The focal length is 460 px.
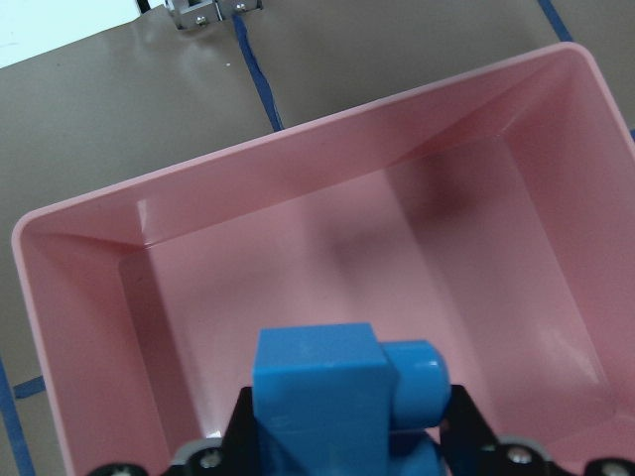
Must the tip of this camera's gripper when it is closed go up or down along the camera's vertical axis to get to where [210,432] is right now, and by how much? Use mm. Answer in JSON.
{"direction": "down", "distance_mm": 74}

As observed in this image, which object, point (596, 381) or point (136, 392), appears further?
point (596, 381)

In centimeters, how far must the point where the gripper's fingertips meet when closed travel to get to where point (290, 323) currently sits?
17.0

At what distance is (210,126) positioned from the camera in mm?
352

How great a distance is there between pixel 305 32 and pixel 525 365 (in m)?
0.302

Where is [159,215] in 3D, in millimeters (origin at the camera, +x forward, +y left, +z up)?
(281, 98, 15)

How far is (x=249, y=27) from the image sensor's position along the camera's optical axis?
36.5 centimetres

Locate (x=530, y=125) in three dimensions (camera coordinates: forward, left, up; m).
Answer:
(0.318, -0.145, 0.079)

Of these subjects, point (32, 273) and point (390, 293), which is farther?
point (390, 293)

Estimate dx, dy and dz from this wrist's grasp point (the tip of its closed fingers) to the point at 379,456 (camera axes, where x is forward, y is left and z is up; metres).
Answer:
(-0.027, -0.005, -0.005)

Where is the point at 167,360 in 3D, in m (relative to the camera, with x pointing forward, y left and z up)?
(0.320, 0.106, -0.084)

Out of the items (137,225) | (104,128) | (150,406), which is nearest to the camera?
(137,225)

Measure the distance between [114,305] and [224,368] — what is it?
0.085 meters

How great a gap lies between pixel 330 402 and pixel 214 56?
12.31 inches

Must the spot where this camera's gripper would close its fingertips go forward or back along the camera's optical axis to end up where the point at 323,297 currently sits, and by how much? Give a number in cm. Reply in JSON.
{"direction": "forward", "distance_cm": 17.0}

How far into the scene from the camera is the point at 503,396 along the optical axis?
32.2 centimetres

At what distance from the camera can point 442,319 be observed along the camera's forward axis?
0.330 metres

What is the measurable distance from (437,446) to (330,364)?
48 mm

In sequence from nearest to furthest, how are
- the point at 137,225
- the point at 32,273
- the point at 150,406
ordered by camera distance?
the point at 32,273 < the point at 137,225 < the point at 150,406

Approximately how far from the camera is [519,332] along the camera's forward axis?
33.0 centimetres

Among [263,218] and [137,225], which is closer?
[137,225]

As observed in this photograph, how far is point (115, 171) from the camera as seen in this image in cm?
34.5

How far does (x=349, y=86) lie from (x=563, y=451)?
29.8cm

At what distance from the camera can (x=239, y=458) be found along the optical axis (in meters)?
0.112

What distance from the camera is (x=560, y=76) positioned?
274mm

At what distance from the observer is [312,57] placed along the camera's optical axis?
1.190ft

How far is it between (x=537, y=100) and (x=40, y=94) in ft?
1.189
